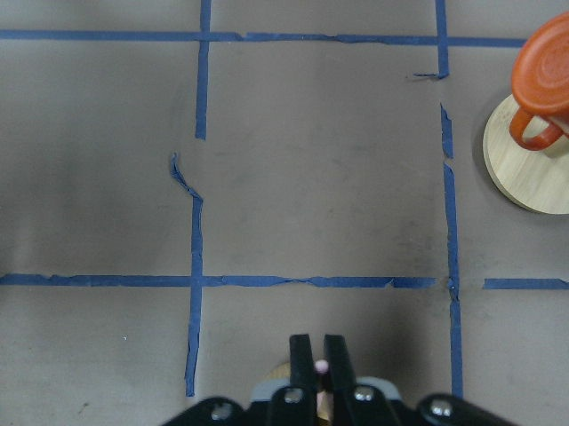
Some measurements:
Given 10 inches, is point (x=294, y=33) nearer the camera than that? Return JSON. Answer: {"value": false}
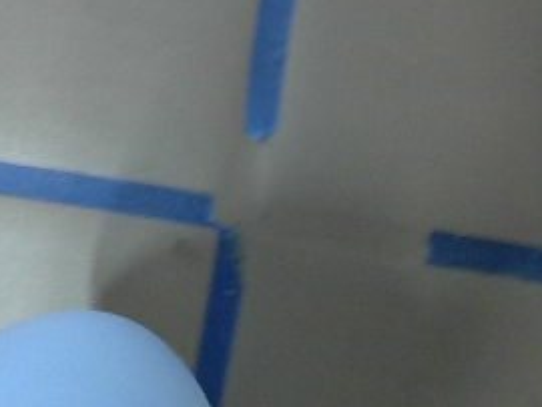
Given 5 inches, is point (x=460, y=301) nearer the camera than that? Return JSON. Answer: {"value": false}
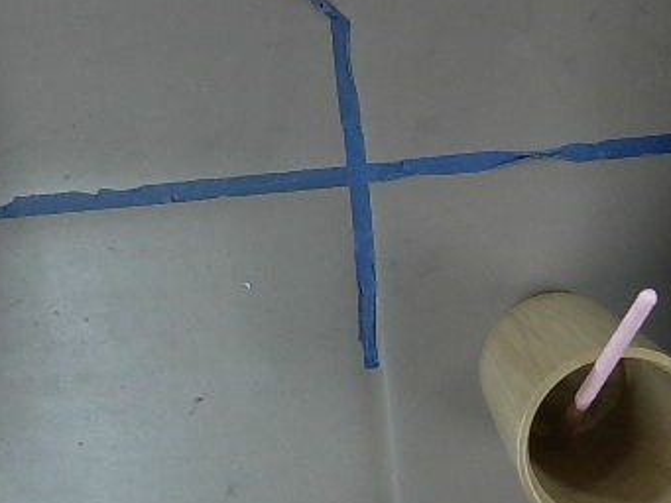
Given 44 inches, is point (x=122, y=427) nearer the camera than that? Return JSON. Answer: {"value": true}
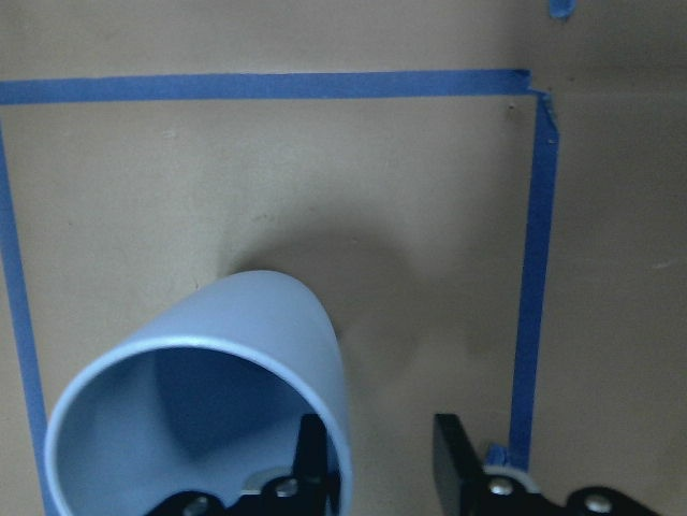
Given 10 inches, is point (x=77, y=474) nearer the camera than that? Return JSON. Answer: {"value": true}
